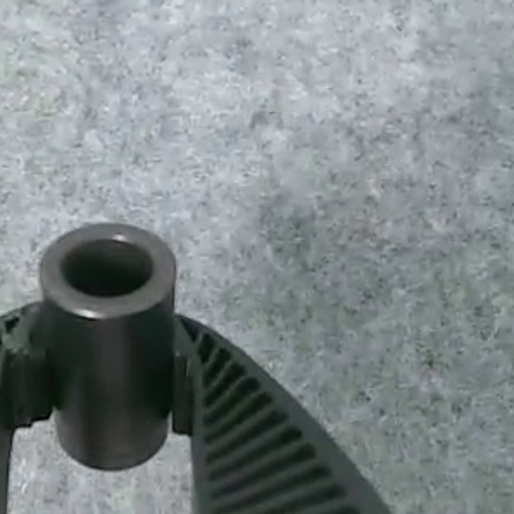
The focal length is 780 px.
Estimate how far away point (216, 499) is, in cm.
9.1
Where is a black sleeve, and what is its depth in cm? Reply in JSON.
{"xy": [106, 342], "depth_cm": 11.1}
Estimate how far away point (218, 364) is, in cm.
11.8
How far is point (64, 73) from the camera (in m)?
0.243
